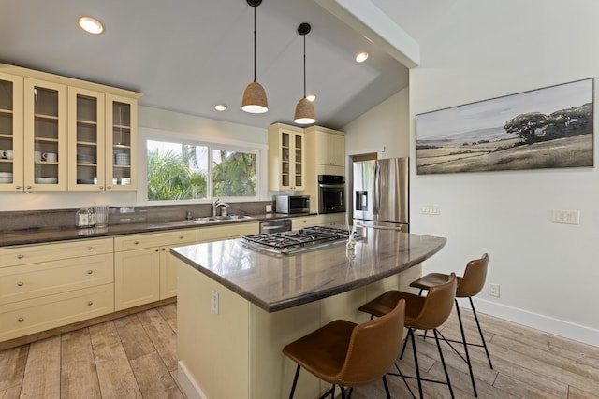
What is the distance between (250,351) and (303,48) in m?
3.13

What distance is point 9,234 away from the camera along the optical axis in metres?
2.49

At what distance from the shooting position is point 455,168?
300cm

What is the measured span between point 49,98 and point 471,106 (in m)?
4.34

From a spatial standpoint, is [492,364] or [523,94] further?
[523,94]

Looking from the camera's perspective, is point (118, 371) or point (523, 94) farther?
point (523, 94)

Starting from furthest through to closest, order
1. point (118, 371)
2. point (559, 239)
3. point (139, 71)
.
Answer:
point (139, 71)
point (559, 239)
point (118, 371)

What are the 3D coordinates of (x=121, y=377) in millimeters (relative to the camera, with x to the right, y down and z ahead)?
(-1266, 1269, 1873)

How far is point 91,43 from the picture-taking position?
95.6 inches

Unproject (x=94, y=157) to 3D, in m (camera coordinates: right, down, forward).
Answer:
(-2.20, -0.45, 2.84)

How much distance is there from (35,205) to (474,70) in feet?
16.0

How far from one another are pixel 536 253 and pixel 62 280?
4.46 metres

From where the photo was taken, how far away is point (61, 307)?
2.40 meters

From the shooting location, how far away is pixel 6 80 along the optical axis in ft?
7.73

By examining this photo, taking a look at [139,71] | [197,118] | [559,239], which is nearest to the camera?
[559,239]

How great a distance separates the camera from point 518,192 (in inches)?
104

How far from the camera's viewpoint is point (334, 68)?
3.57 m

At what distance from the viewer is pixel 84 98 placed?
9.12 feet

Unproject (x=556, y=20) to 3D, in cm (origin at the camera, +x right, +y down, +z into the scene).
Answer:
(235, -164, 241)

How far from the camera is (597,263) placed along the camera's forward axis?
7.43 ft

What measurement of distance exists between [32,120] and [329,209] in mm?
3988

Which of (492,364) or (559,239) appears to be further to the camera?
(559,239)

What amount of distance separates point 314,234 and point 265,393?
44.7 inches
